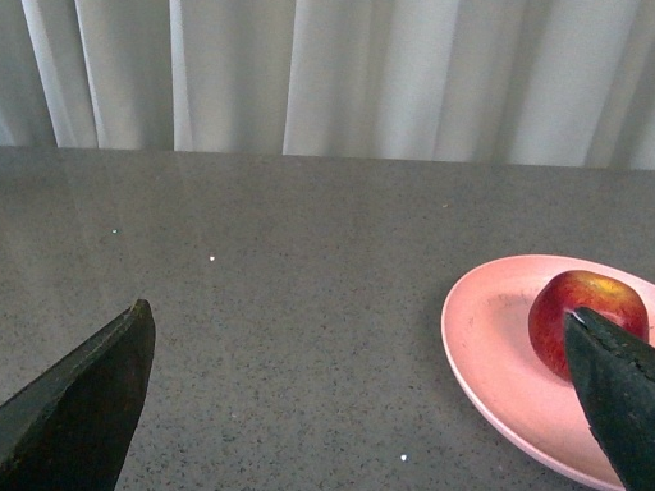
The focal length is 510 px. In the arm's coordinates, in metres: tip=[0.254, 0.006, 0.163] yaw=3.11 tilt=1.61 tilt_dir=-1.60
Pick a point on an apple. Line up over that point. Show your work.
Apple: pixel (573, 289)
Where the gripper would land: below the picture
Error right in the picture ~ 0.184 m
Error up in the picture ~ 0.214 m
Picture right, in the arm's axes = (cos(yaw), sin(yaw)) = (cos(3.11), sin(3.11)) = (-1.000, 0.032)
Picture up, in the arm's axes = (-sin(yaw), cos(yaw)) = (-0.032, -1.000)
Move = error right * picture right + error up * picture up = 0.184 * (-1.000, 0.032) + 0.214 * (-0.032, -1.000) = (-0.191, -0.208) m
Target = tip + move = (0.254, 0.006) + (-0.191, -0.208) = (0.063, -0.202) m
Length of the move = sqrt((-0.191)**2 + (-0.208)**2) = 0.282 m
Lined up before moving (within 0.02 m)? 0.282 >= 0.02, so no
